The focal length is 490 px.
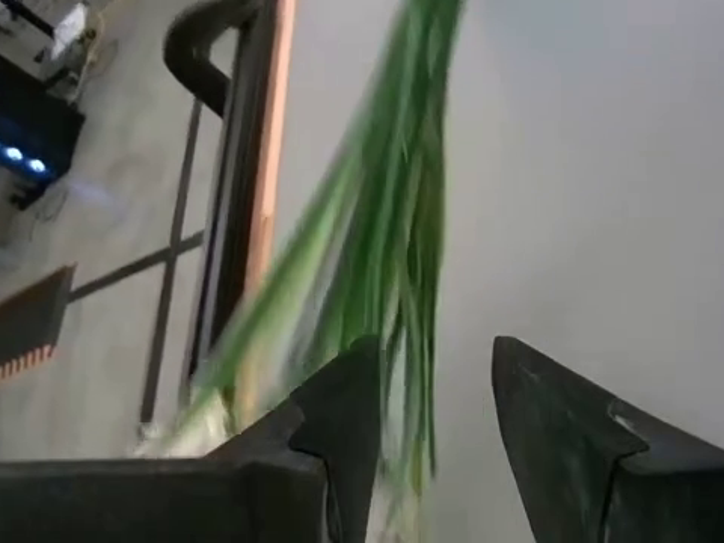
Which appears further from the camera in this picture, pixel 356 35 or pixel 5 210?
pixel 5 210

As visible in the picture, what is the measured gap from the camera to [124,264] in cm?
224.7

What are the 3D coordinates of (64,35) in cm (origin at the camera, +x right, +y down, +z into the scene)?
(-214.0, -170.0, 363.7)

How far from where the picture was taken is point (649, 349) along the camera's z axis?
16.1 cm

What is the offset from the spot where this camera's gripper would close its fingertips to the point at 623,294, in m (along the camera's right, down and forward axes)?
(0.079, -0.012, 0.064)

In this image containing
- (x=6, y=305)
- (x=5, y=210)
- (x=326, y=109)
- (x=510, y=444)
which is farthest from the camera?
(x=5, y=210)

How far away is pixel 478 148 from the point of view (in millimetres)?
237

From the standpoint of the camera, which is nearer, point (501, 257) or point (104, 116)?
point (501, 257)

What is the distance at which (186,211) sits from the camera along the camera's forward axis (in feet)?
6.927

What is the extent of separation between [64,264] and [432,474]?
2894 mm

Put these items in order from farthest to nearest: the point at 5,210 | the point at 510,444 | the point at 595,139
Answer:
the point at 5,210, the point at 595,139, the point at 510,444

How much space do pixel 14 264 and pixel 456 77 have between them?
346.3 cm

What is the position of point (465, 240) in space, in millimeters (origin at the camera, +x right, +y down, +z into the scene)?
(47, -14, 221)

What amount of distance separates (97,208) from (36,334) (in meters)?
0.693

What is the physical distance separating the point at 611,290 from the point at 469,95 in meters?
0.131

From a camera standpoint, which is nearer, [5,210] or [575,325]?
[575,325]

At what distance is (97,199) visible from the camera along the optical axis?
8.854ft

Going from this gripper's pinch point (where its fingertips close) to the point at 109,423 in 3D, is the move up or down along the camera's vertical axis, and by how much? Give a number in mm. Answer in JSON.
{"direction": "down", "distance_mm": 544}

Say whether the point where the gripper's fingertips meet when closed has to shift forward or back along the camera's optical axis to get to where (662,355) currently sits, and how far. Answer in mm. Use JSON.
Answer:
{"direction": "forward", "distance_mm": 50}

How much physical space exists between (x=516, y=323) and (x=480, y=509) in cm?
7.1

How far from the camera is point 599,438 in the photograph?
0.200ft

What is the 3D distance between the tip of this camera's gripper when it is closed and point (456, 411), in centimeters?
9.4

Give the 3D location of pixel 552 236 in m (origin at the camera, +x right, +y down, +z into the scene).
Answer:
(0.079, -0.015, 0.197)

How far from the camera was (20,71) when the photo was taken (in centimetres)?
303.6

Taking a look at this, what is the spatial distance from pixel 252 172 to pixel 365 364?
267 millimetres

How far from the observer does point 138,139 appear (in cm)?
269.8

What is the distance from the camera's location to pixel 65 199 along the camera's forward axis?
116.06 inches
